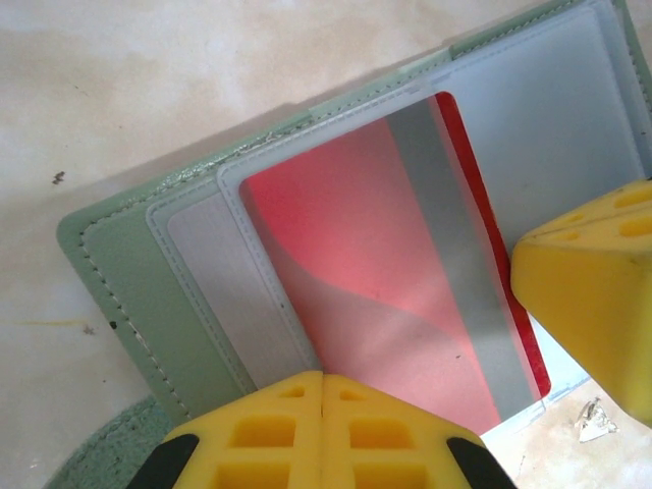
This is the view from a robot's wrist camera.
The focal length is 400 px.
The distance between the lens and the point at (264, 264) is 9 cm.
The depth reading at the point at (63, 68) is 8 cm.
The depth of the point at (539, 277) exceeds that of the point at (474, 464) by 3 cm.
